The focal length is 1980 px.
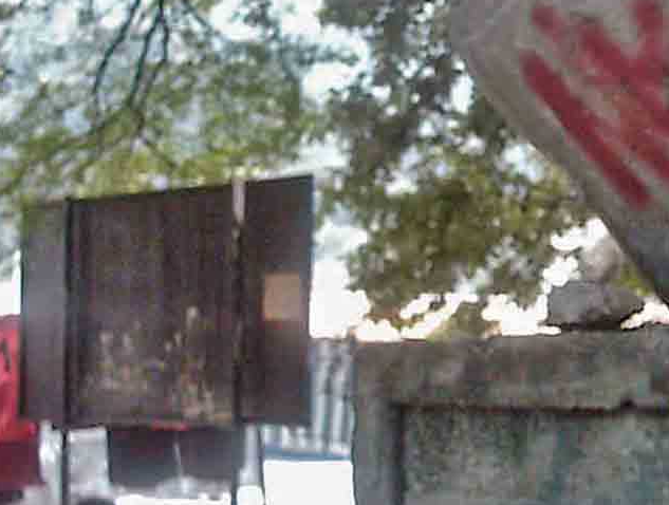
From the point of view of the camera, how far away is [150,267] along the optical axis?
34.2 ft

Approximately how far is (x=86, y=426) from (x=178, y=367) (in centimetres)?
80

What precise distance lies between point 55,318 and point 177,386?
3.40ft

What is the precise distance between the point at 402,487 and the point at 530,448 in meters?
0.33

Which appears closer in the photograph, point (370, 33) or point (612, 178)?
point (612, 178)

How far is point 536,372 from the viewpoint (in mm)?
3609

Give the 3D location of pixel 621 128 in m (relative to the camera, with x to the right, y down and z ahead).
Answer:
(0.55, -0.24, 3.78)

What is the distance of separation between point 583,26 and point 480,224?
293 inches

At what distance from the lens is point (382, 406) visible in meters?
3.87

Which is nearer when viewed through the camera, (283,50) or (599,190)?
(599,190)

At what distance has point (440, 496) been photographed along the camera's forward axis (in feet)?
12.5

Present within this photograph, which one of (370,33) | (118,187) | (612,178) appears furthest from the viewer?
(118,187)

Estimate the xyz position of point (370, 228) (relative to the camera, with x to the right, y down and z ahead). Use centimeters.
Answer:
(21, -14, 1153)

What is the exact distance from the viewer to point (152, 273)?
10399mm

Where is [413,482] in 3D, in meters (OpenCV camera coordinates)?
(0.15, 0.45, 3.85)

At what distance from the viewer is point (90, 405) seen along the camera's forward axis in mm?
10683

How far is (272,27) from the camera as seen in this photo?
11075 mm

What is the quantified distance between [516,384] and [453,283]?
7832 mm

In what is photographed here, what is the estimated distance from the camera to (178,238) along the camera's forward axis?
10.3 meters

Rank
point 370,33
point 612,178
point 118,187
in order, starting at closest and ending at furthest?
point 612,178
point 370,33
point 118,187

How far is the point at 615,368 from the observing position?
3502 mm

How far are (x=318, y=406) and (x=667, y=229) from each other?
16.1m
